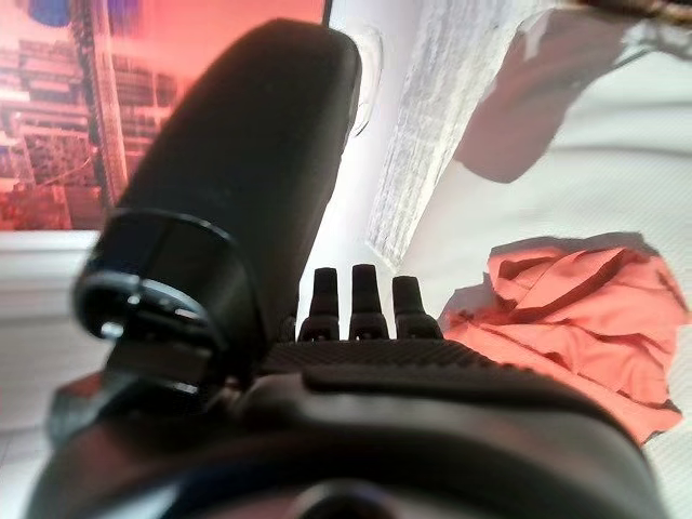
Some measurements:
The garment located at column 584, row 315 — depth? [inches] 9.4
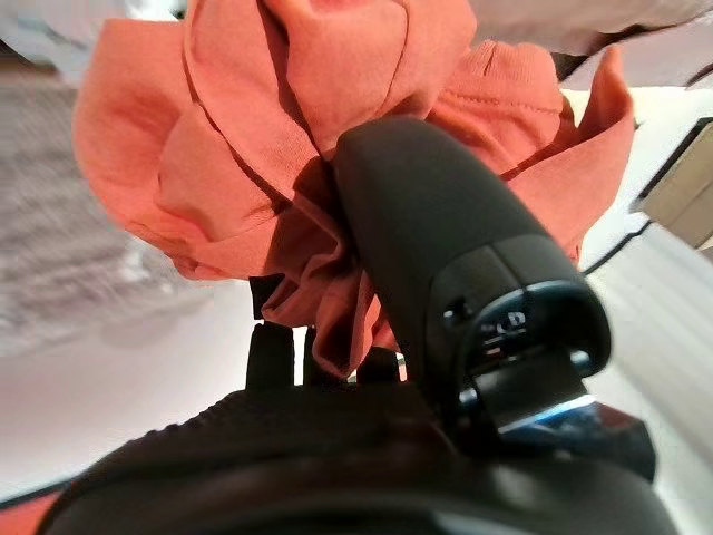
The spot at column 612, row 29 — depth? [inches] 19.6
